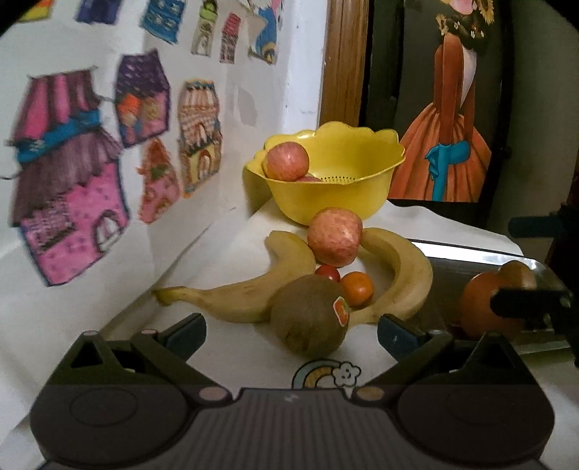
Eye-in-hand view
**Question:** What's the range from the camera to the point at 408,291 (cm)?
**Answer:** Roughly 20.3 cm.

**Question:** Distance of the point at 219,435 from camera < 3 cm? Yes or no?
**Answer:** No

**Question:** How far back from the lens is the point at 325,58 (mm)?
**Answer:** It's roughly 413 mm from the lens.

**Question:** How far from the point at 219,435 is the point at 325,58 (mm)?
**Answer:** 556 mm or so.

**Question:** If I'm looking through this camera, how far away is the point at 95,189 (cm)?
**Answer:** Depth: 12.0 cm.

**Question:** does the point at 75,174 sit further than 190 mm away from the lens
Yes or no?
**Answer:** No

